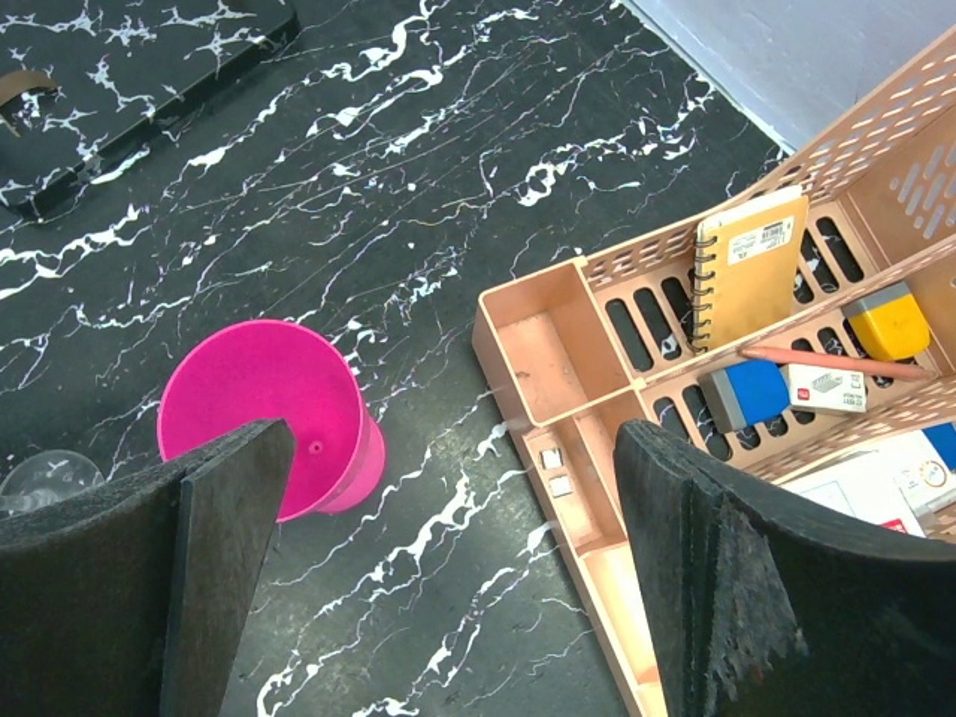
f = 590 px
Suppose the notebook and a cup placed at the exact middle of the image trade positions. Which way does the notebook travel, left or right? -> Left.
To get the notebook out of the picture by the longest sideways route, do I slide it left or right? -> Left.
